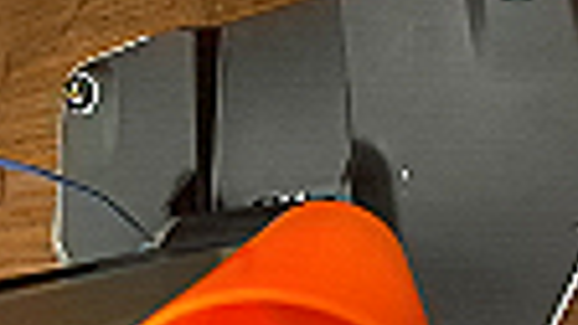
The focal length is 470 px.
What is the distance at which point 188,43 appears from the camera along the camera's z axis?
23.34 inches

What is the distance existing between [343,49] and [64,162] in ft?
1.375

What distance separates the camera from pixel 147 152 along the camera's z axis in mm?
596

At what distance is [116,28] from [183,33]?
40.9cm

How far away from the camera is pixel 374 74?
451mm

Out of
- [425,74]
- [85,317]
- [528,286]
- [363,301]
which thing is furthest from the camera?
[425,74]

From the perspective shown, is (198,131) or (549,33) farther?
(198,131)

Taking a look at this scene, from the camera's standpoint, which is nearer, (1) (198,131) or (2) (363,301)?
(2) (363,301)

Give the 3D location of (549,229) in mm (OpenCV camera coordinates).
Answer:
(208, 54, 349)

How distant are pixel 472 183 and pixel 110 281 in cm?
29.1

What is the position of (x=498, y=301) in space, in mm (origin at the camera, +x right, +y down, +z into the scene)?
(169, 113, 358)

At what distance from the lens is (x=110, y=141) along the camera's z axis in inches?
24.89

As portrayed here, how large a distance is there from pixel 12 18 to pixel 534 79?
1100 mm

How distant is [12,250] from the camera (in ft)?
3.560

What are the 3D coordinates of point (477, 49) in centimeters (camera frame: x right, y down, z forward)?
(17.0, -10.3, 40.6)

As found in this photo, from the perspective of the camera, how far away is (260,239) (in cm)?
16.8

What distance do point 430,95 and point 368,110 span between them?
0.061 metres

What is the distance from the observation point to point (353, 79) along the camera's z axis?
46.2 centimetres

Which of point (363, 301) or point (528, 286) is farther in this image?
point (528, 286)

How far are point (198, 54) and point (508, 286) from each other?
0.439 m

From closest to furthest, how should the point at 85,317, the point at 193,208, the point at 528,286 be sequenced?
the point at 85,317
the point at 528,286
the point at 193,208

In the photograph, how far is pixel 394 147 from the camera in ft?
1.401

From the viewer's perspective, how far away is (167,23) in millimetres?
879
